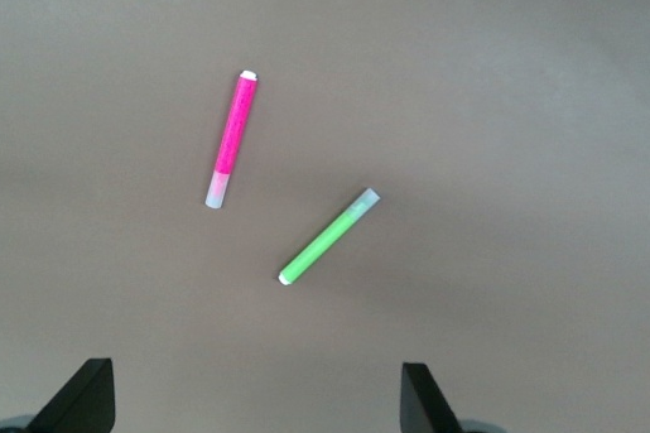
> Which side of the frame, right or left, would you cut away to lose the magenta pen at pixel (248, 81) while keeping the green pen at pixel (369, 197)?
left
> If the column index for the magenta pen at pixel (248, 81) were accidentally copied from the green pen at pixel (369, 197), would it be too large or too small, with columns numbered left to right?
too large
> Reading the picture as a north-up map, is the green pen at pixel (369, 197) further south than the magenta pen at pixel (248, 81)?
yes
